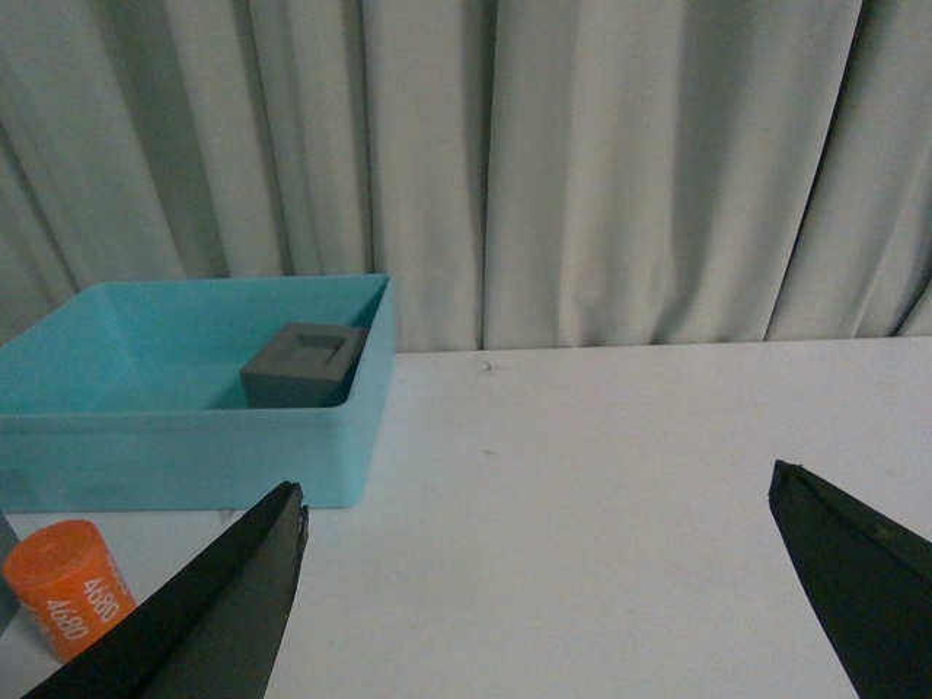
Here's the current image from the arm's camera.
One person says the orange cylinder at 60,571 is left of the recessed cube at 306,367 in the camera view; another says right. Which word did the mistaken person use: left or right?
right
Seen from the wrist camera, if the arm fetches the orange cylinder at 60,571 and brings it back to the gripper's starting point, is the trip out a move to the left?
yes
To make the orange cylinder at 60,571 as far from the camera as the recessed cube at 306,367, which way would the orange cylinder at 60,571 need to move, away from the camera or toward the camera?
away from the camera
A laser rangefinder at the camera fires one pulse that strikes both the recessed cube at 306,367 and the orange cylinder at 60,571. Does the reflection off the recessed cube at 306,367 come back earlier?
no
